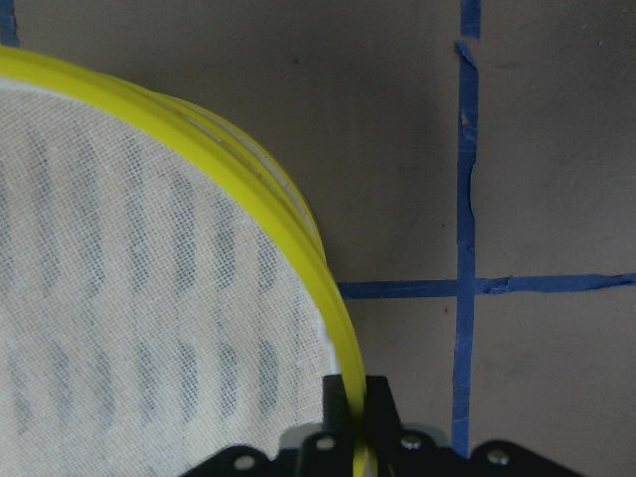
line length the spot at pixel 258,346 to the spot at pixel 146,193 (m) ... 0.070
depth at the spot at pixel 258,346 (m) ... 0.176
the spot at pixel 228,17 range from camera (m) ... 0.239
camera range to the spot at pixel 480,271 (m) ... 0.261
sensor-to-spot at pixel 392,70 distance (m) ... 0.242
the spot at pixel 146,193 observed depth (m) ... 0.166
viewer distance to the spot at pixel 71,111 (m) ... 0.152
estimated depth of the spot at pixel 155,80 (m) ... 0.246
